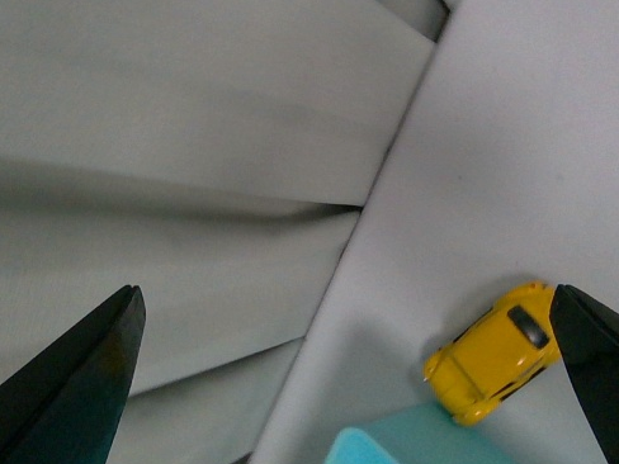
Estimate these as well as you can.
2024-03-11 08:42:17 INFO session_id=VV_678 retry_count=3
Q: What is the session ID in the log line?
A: VV_678
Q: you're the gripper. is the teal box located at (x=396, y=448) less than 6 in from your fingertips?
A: no
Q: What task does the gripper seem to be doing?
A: Possibly reaching for a toy car
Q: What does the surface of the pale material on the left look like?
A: It is plain and pale, with broad folds or creases running across it.
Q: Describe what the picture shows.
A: A yellow toy car sits on a pale surface beside a teal object, with dark gripper fingers at the left and right edges and pale, fabric-like folds on the left.
